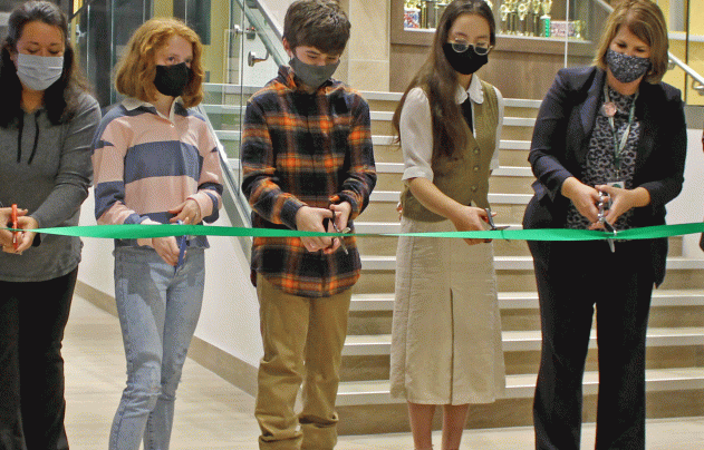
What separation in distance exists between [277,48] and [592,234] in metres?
2.41

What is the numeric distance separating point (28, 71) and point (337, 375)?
3.94 ft

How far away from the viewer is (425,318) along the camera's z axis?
3.06 metres

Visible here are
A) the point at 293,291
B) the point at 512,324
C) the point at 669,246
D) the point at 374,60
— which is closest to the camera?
the point at 293,291

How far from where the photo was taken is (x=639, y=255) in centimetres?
308

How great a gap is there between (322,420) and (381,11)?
16.8 ft

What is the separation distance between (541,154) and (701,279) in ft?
8.25

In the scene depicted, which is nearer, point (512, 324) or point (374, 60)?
point (512, 324)

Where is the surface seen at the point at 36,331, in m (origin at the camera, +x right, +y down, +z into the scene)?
(-0.93, 0.31, 2.93)

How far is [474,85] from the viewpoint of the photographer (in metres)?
3.08

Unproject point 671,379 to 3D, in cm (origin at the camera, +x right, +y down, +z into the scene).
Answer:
(138, 67, 437)

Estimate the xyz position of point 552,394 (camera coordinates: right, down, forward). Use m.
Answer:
(0.62, 0.53, 3.13)

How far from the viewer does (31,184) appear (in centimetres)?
273

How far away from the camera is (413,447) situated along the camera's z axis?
3573 millimetres

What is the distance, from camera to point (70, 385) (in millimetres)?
4843

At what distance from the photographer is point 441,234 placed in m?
2.67

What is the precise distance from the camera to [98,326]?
687cm

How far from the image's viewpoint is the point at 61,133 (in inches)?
109

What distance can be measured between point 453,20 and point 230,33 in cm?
246

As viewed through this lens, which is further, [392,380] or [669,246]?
[669,246]

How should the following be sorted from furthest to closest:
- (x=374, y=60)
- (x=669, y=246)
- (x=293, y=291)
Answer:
1. (x=374, y=60)
2. (x=669, y=246)
3. (x=293, y=291)

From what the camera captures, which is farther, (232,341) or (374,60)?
(374,60)

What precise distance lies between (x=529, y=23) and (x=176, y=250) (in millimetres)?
5970
